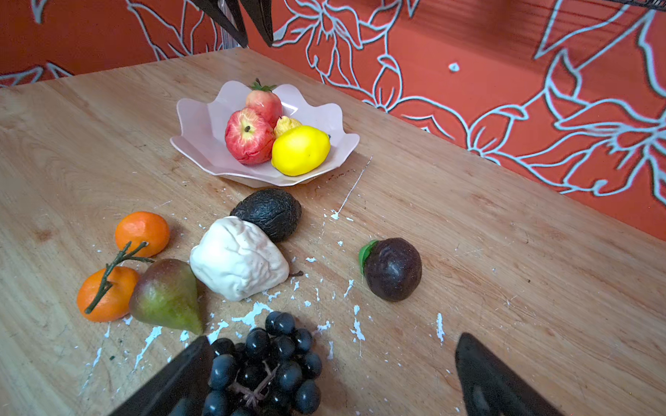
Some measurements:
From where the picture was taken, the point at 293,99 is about 460 mm away.
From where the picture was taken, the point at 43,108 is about 396 mm away.
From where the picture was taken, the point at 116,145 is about 371 mm away.
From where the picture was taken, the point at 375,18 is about 537 mm away.
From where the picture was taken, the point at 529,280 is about 335 mm away.
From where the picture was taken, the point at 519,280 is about 333 mm away.
